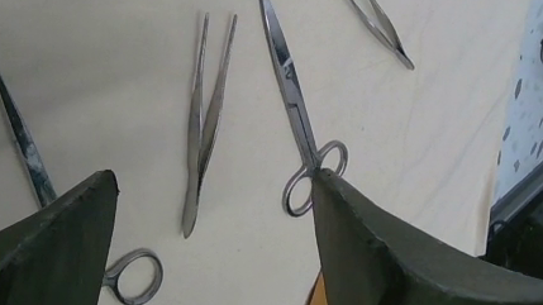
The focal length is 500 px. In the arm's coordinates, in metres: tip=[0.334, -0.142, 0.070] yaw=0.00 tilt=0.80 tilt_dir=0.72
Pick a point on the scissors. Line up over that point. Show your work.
Scissors: at (314, 156)
Spot straight below the gripper: (128, 117)
Error right in the picture: about 0.110 m
Error up in the picture: about -0.052 m
Picture right, in the arm's axes = (cos(yaw), sin(yaw)) = (cos(0.00), sin(0.00)) = (1.000, 0.000)
Picture up, in the arm's axes = (-sin(yaw), cos(yaw)) = (0.000, 1.000)
Move = error right * picture right + error up * picture up = 0.110 * (1.000, 0.000) + (-0.052) * (0.000, 1.000) = (0.110, -0.052) m
Goal = tip + move = (0.334, -0.142) + (0.110, -0.052) = (0.444, -0.194) m
Length of the move = sqrt(0.110^2 + (-0.052)^2) = 0.122 m
Lined up before moving (within 0.02 m)? 0.122 >= 0.02, so no
